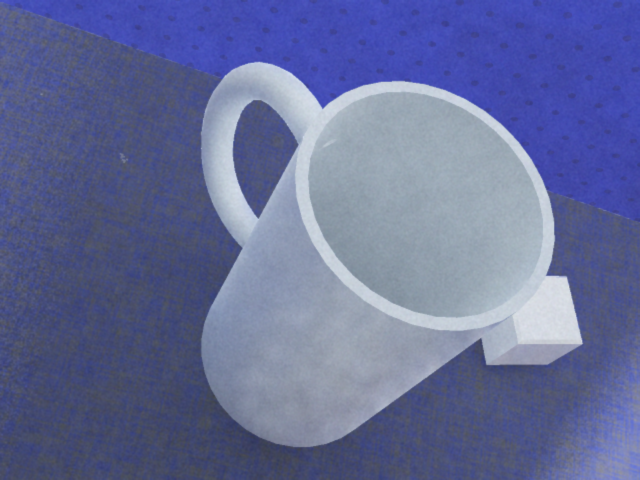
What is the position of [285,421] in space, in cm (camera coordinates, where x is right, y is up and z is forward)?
(-1.0, -5.4, 26.2)

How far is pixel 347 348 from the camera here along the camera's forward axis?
0.680 feet

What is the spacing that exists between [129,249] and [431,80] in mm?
581

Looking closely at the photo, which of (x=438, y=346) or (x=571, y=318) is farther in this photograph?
(x=571, y=318)

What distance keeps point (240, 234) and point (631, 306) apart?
0.557 feet

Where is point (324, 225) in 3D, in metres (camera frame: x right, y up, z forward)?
(0.001, 0.005, 0.280)

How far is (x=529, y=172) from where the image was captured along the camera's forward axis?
21.7 centimetres

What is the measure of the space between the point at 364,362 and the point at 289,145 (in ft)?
0.466

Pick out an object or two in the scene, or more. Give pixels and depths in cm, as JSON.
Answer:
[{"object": "block", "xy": [536, 328], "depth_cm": 30.2}]

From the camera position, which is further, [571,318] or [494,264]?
[571,318]

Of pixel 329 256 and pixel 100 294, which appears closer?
pixel 329 256

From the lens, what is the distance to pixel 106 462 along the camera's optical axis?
26.4cm

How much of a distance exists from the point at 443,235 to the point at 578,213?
0.131 meters

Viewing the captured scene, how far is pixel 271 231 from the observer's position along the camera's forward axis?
0.212 metres

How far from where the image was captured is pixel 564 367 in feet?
1.081

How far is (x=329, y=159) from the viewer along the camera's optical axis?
0.237 metres

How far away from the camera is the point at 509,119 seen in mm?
859

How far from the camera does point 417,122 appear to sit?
0.228 metres
